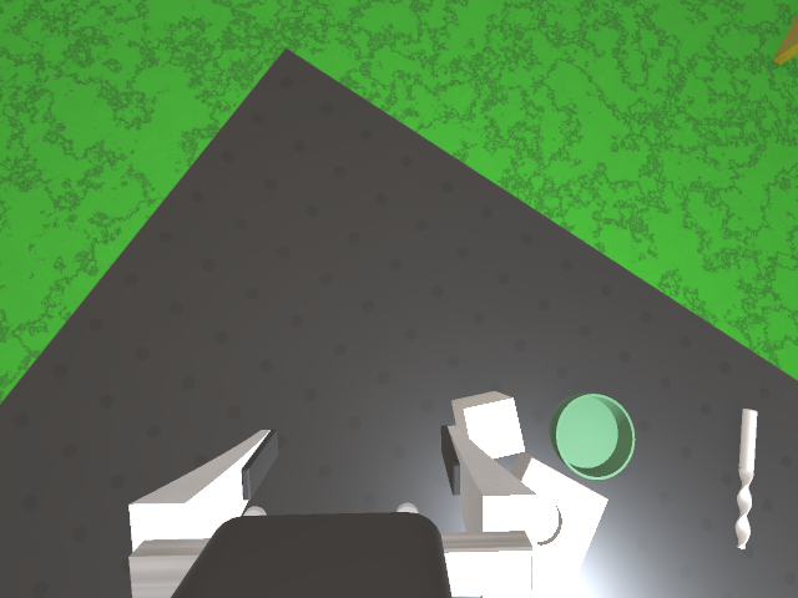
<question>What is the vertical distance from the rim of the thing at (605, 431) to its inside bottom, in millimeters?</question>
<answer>Around 13 millimeters.</answer>
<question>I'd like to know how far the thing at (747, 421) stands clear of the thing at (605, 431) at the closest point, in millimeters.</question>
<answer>Around 97 millimeters.</answer>
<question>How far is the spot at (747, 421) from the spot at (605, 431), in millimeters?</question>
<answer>Around 114 millimeters.</answer>
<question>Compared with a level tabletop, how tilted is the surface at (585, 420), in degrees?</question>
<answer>Around 0°.</answer>
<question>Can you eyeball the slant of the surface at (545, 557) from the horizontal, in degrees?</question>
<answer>Around 0°.</answer>
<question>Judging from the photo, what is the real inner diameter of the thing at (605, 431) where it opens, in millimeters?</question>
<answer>Around 55 millimeters.</answer>
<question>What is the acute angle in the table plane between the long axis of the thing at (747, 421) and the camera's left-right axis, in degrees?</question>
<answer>Around 79°.</answer>
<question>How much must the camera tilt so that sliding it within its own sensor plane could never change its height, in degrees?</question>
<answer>Around 8°.</answer>
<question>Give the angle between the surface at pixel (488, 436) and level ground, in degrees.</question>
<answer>Around 0°.</answer>
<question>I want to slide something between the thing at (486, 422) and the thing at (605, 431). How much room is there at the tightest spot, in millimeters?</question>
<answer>Around 30 millimeters.</answer>
